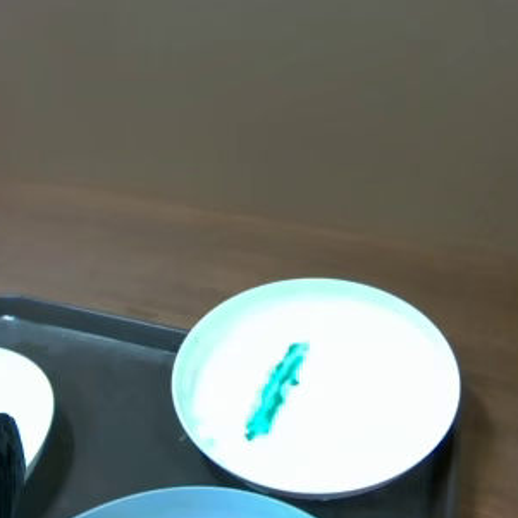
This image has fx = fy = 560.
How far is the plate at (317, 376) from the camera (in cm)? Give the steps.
Real span ≈ 18.2 cm
Edge pixels: (172, 388), (458, 388)
Span in the image = 458 − 172 = 286 px
Distance from the camera = focal length × real span / span in the image = 560 × 18.2 / 286 = 35.6 cm
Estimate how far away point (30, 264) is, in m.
0.56
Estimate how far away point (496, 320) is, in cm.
48.5
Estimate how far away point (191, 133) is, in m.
0.68
